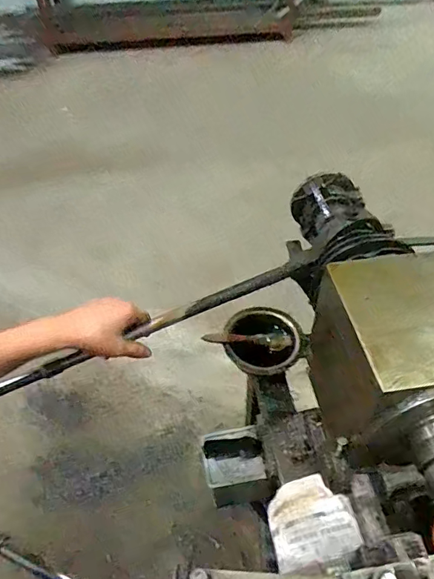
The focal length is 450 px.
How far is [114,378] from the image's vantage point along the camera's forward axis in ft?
5.235

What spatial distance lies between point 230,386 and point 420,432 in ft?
3.828

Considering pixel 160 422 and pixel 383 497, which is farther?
pixel 160 422

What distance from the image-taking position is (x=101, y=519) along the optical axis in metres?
1.301

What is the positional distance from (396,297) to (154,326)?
298 millimetres

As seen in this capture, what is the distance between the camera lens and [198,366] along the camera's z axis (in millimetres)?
1632

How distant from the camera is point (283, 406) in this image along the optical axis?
2.441ft

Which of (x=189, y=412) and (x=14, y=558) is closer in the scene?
(x=14, y=558)

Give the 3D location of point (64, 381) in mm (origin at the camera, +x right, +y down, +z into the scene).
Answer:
(-525, 319, 1564)

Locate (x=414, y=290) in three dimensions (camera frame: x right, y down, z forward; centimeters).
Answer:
(21.9, 0.1, 49.1)

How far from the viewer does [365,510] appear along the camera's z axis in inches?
19.57

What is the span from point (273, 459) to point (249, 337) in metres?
0.198

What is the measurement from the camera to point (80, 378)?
157.3cm

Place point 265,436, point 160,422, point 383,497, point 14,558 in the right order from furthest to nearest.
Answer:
1. point 160,422
2. point 265,436
3. point 383,497
4. point 14,558

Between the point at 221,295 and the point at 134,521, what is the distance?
0.986 metres

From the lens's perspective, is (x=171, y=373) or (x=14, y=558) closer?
(x=14, y=558)

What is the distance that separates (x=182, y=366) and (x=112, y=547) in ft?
1.977

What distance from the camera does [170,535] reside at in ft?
4.166

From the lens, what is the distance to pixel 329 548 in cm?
56.0

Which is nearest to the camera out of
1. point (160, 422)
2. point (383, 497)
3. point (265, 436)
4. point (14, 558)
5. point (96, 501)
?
point (14, 558)

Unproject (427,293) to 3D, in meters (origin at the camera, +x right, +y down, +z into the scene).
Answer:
(0.233, 0.005, 0.490)

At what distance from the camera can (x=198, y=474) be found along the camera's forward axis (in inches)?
54.18

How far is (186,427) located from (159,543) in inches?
13.53
